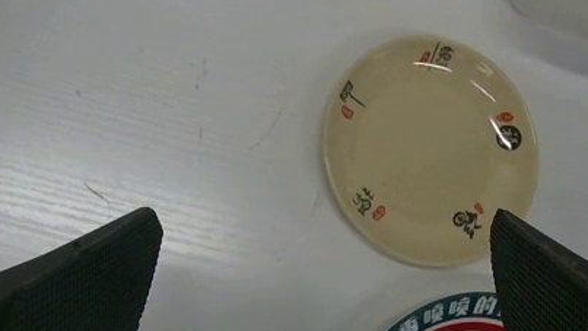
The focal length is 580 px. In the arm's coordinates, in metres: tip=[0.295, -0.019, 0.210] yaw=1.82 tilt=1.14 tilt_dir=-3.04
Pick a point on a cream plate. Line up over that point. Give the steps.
Cream plate: at (429, 139)
Where the gripper would land: (234, 259)
Offset right in the image ≈ 0.123 m
Offset up in the image ≈ 0.081 m
Image right, in the arm's axes = (cos(yaw), sin(yaw)) = (cos(1.82), sin(1.82)) = (-0.247, 0.969)
Image up, in the arm's axes = (-sin(yaw), cos(yaw)) = (-0.969, -0.247)
Move = offset right × image right + offset up × image up = 0.123 × (-0.247, 0.969) + 0.081 × (-0.969, -0.247) = (-0.109, 0.099) m
Goal = tip + move = (0.295, -0.019) + (-0.109, 0.099) = (0.186, 0.080) m
Length of the move = √((-0.109)² + 0.099²) = 0.147 m
Already lined up (within 0.02 m)? 0.147 ≥ 0.02, so no
